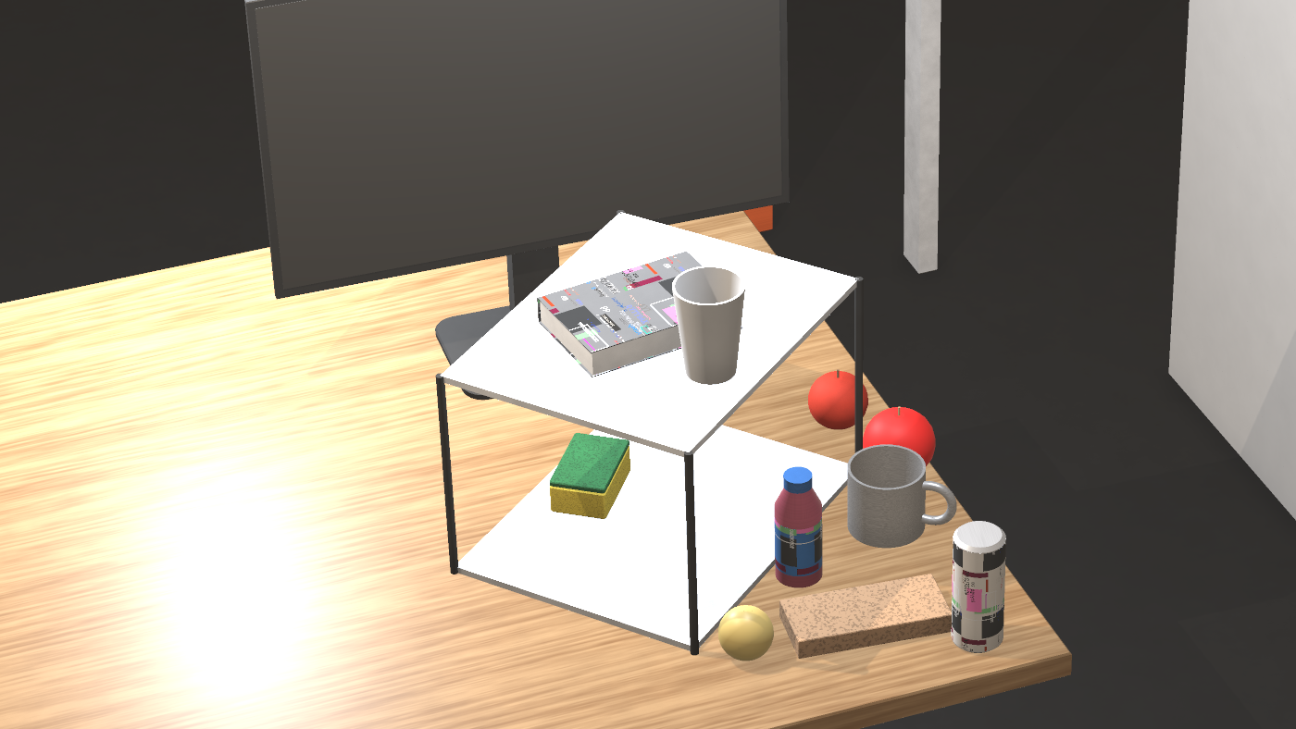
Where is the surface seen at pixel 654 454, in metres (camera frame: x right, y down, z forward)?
(0.007, 0.099, 4.102)

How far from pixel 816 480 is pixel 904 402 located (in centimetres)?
162.1

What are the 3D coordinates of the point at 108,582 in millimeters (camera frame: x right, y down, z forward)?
(-570, 231, 3951)

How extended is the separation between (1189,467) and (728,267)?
67.27 inches

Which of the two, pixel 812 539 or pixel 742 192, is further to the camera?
pixel 742 192

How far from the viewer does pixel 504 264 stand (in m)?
4.453

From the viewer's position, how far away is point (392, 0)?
3.998 metres

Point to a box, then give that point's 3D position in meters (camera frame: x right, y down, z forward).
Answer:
[866, 615], at (0.223, 0.257, 3.826)

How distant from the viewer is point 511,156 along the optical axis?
4147 mm

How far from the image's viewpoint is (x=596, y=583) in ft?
12.830

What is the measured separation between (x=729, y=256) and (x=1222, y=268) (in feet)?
5.345

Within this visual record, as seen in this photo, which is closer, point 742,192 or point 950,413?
point 742,192

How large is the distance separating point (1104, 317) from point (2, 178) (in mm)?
1876

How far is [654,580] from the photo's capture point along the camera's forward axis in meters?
3.912

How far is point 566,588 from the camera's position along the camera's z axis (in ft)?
12.810

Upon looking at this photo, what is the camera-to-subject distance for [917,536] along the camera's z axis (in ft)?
13.022

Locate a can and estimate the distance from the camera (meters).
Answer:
(978, 586), 3.753 meters

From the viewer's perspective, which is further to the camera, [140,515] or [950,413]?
[950,413]

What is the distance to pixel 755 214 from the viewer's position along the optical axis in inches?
238.26
